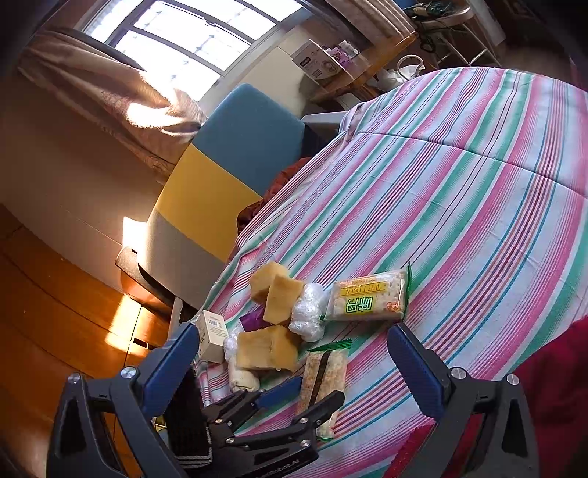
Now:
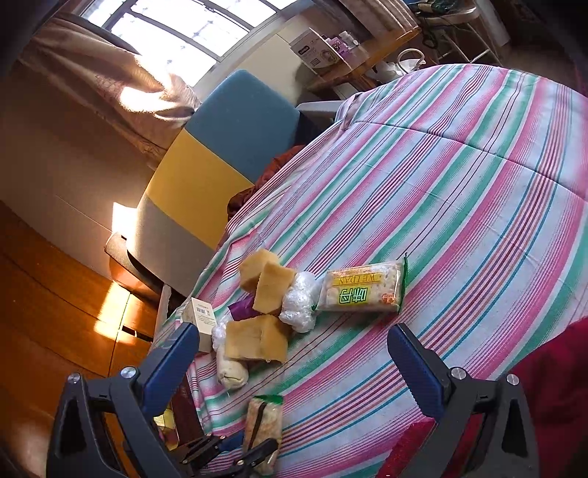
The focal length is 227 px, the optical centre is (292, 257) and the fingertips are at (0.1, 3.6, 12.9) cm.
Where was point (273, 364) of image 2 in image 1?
[283, 373]
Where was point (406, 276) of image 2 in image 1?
[410, 284]
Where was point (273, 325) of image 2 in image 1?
[283, 335]
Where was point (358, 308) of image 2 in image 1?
[364, 317]
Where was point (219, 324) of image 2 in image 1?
[231, 335]
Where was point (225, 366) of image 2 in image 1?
[236, 375]
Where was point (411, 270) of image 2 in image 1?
[415, 278]
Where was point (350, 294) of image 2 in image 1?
[356, 304]
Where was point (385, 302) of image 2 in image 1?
[390, 310]
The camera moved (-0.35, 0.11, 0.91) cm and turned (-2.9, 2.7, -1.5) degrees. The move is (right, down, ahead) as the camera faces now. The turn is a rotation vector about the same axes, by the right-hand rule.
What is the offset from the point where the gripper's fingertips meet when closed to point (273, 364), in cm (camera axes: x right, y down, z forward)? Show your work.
In image 1: (283, 373)
Lens distortion: small
With the camera's turn undone = (283, 373) rotated by (2.9, -2.7, 1.5) degrees = (270, 359)
Shift in y = 359 - 364 = -5 px, too small to triangulate
Depth ≈ 26.3 cm
Right of the camera ≈ -2.4 cm
Down from the camera ≈ 13.5 cm
From the fingertips = (right, down, depth) - fingertips = (-2.4, 13.5, 26.3) - (0.1, 3.6, 12.9) = (-2.5, 9.9, 13.4) cm
Between the fingers? no
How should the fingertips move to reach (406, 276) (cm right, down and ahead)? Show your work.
In image 1: (410, 284)
Lens distortion: noticeable, but triangulation still works here
With the camera's turn undone = (410, 284) rotated by (2.9, -2.7, 1.5) degrees = (396, 275)
Shift in x = 396 - 406 = -10 px
Pixels from centre = 396 - 292 = 104 px
Depth = (focal length · move right - pixels from centre · move ahead) / shift = (227 · (-0.35) - 104 · 0.91) / (-10) = (-79.45 - 94.64) / (-10) = -174.09 / (-10) = 17.4 cm
Right of the camera ≈ 9.6 cm
Down from the camera ≈ 1.6 cm
From the fingertips = (right, down, depth) - fingertips = (9.6, 1.6, 17.4) - (0.1, 3.6, 12.9) = (9.5, -2.0, 4.5) cm
Between the fingers? no
